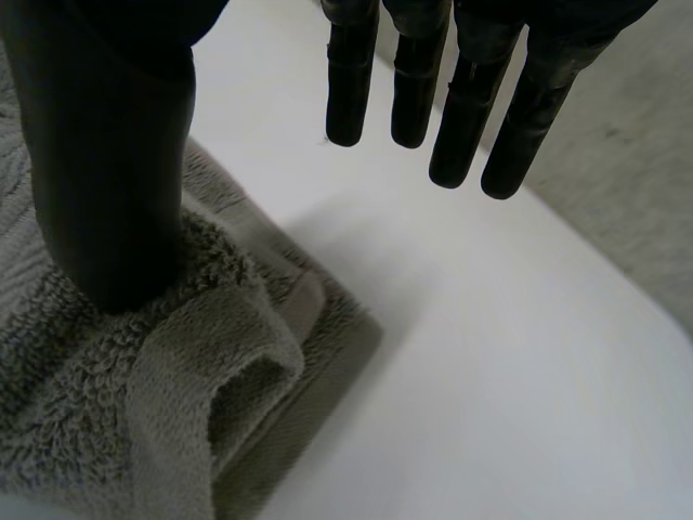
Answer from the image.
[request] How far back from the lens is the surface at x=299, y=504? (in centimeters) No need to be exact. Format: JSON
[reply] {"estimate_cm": 15}
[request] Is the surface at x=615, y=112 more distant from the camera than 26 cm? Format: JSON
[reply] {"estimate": true}
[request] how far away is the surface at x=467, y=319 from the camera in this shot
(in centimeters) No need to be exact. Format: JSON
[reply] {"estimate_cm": 27}
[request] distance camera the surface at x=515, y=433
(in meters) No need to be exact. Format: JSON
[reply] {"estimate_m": 0.22}
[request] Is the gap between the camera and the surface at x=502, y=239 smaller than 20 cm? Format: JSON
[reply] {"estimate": false}
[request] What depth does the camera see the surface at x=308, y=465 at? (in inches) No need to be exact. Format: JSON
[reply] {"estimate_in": 6}
